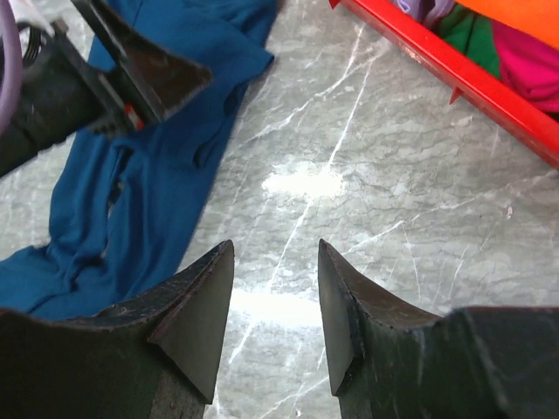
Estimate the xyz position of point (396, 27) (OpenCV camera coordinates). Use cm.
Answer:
(7.6, -12.5, 23.7)

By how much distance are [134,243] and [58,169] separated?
0.548 ft

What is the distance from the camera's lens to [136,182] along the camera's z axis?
1.306 ft

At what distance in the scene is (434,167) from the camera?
0.297 m

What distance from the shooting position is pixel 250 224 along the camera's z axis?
35.3 cm

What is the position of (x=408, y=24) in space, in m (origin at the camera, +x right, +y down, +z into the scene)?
(0.084, -0.126, 0.234)

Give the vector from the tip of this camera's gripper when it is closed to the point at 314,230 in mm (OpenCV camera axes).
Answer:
(32, 3, 181)

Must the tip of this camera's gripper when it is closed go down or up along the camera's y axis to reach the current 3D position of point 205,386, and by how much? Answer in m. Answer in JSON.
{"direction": "down", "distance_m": 0.035}

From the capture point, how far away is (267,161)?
1.150 feet

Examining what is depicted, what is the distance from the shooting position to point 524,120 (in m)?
0.209

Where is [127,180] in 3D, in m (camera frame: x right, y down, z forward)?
(-0.186, -0.032, 0.398)

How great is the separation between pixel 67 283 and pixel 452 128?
1.528ft

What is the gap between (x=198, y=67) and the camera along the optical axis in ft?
1.041

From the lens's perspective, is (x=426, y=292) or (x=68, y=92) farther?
(x=426, y=292)

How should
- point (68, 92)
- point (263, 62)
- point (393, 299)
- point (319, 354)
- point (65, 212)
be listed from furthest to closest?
point (65, 212) → point (263, 62) → point (319, 354) → point (68, 92) → point (393, 299)

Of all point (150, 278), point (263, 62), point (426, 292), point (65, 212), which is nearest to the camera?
point (426, 292)

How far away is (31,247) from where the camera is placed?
0.451m

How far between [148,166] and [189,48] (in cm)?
14.0

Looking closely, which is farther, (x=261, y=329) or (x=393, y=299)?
(x=261, y=329)

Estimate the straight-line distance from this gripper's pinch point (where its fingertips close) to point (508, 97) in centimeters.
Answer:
17.9

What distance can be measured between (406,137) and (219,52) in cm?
21.5

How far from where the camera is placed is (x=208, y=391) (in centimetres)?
10.4

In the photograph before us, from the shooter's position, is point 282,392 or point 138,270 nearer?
point 282,392

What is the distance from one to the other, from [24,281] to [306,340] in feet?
1.263

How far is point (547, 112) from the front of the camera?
9.21 inches

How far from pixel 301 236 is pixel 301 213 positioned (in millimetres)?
23

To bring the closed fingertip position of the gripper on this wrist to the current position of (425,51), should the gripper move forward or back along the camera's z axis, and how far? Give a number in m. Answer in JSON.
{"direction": "forward", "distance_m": 0.081}
